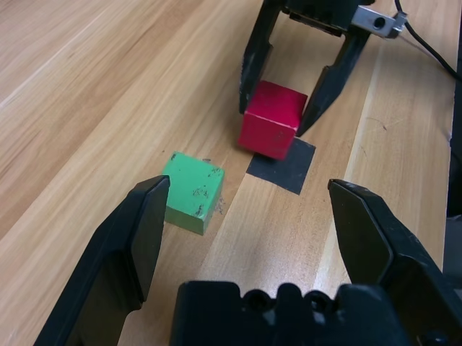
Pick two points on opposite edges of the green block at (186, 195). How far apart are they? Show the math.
True size ≈ 5.1 cm
Edges: (176, 226), (200, 160)
Size in pixels = √((200 − 176)² + (226 − 160)²) = 70 px
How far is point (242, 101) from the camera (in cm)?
20.2
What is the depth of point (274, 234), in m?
0.215
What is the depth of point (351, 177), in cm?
24.3
